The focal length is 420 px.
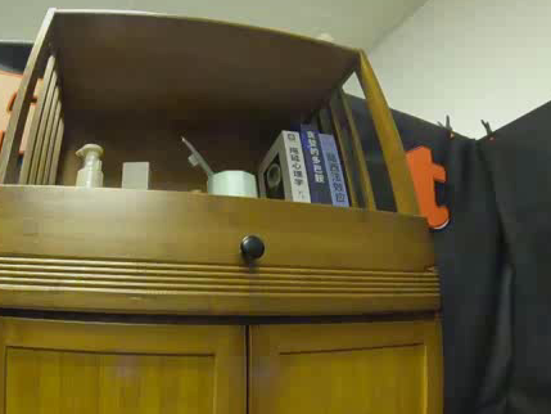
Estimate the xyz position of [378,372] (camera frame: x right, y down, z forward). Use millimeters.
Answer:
(128, 205, 429)

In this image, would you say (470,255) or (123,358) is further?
(470,255)

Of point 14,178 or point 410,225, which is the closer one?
point 14,178

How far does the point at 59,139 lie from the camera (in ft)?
2.388

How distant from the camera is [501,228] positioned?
122.4 cm

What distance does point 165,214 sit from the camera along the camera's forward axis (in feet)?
1.342

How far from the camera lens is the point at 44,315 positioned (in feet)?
1.057

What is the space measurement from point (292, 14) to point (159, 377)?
2.113 metres

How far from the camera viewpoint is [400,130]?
3.826 feet

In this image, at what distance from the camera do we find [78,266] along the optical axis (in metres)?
0.346

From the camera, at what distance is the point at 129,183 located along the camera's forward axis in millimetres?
658

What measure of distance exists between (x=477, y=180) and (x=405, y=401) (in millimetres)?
1033

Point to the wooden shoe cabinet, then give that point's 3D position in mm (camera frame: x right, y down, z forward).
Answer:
[209,265], at (-64, 66, 399)

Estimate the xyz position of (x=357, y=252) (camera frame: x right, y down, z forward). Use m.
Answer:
(0.098, 0.057, 0.477)

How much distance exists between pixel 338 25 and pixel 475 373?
194.2cm

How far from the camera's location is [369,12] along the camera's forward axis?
198.9cm

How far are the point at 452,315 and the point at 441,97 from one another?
1.090 meters
